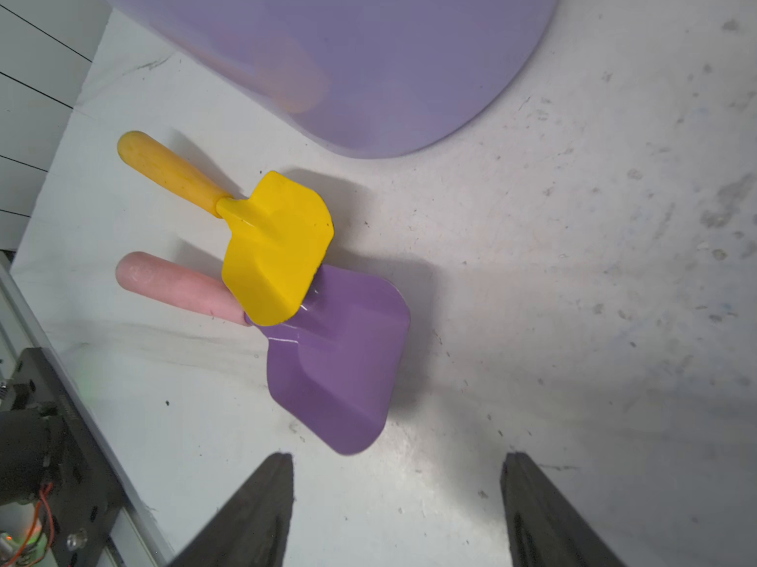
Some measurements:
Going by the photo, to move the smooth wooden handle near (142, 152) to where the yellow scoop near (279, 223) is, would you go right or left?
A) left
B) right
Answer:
B
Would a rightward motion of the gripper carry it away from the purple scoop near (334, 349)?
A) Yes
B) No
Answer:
A
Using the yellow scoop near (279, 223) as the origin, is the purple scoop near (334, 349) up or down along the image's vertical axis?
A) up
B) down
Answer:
B
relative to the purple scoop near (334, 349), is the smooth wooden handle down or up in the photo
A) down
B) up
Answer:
B
